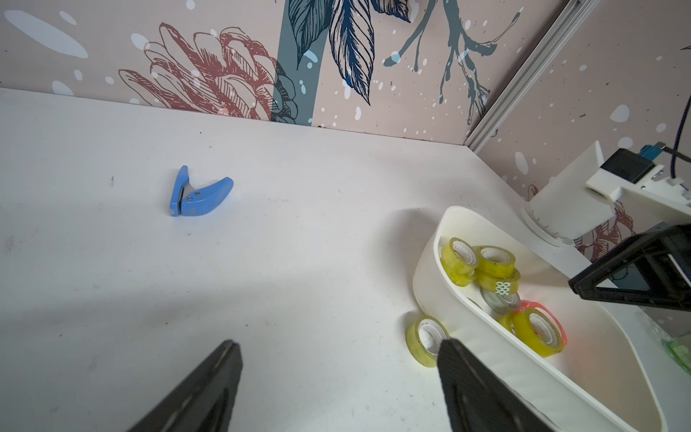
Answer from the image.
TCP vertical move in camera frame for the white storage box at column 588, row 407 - down
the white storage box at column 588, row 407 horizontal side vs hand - right
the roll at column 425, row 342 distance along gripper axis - 108 mm
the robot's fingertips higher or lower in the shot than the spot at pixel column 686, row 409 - higher
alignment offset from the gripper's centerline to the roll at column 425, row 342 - 90 mm to the right, 144 mm down
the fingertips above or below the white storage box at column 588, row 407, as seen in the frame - above
